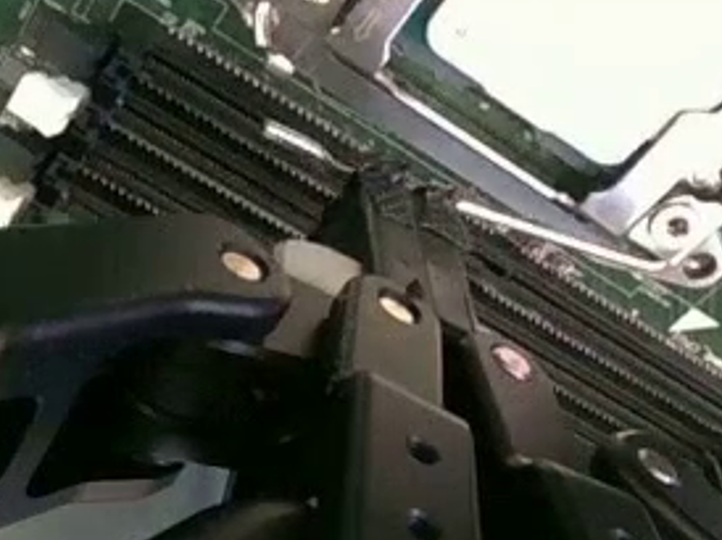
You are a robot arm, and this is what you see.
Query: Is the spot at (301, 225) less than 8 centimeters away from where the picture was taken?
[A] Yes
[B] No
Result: [B]
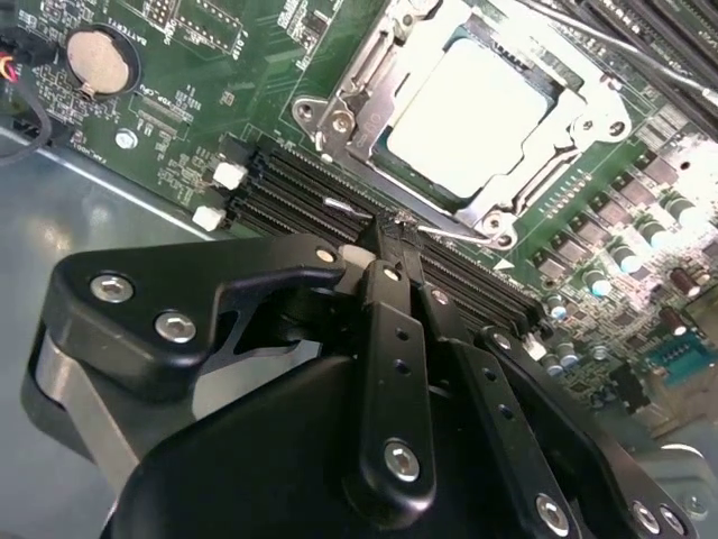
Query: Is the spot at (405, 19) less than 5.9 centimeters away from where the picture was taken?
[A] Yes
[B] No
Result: [B]
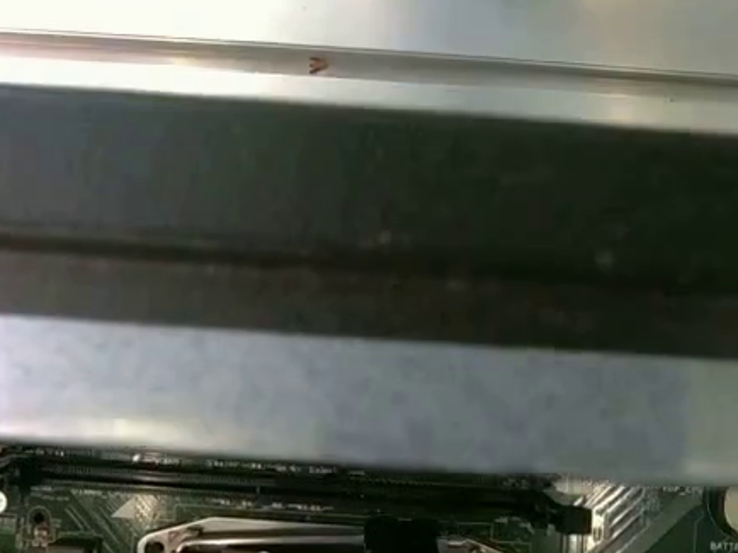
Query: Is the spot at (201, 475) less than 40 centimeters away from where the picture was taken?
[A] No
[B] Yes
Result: [B]
